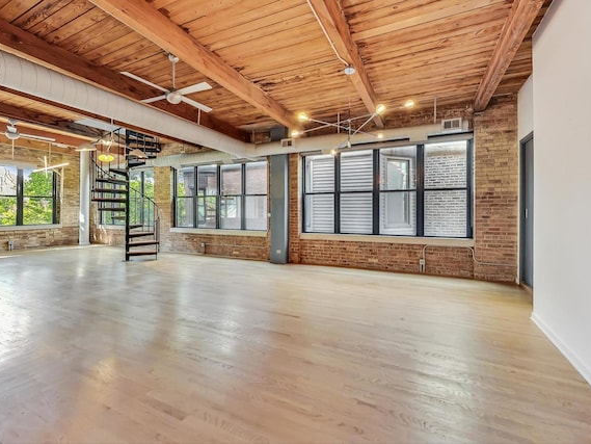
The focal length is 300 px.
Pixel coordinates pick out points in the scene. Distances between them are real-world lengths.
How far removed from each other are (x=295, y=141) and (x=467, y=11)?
3877mm

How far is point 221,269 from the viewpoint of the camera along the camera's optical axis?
6373 millimetres

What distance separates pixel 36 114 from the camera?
246 inches

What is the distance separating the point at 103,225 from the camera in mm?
10780

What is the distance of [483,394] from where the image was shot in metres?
2.01

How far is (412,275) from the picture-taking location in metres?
5.86

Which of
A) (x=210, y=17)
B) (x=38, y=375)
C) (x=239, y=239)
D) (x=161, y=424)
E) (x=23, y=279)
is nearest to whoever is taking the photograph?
(x=161, y=424)

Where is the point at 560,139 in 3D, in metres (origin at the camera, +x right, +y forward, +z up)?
(2.44, 2.79, 0.76)

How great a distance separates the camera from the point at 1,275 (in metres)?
5.69

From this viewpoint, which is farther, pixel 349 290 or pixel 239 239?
pixel 239 239

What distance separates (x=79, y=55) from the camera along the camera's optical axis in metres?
3.83

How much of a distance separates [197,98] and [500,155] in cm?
536

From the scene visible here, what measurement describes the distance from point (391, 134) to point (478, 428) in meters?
4.81

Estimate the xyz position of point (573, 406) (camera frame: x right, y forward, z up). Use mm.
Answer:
(1742, 1897, -1150)

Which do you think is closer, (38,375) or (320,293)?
(38,375)

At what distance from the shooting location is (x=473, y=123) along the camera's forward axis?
5.49 metres

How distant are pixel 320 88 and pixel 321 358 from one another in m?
3.99

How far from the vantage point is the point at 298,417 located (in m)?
1.79

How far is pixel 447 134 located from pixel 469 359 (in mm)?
4438

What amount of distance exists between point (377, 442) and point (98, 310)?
357 centimetres

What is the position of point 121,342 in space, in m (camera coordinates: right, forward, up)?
(-1.62, 2.80, -1.12)

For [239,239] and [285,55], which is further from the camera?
[239,239]

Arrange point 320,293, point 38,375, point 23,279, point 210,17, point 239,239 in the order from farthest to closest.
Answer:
point 239,239 → point 23,279 → point 320,293 → point 210,17 → point 38,375
